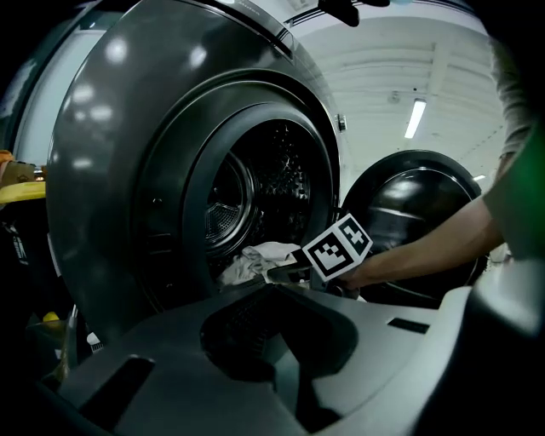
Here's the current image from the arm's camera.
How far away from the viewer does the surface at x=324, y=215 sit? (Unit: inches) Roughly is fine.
Close to 16 inches.
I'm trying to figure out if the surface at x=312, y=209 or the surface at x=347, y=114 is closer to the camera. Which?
The surface at x=312, y=209 is nearer the lens.
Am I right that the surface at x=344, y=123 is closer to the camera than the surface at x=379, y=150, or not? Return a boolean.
true
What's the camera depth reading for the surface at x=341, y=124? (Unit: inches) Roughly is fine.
12 inches, roughly.
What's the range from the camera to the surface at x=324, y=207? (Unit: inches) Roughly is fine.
About 16 inches.
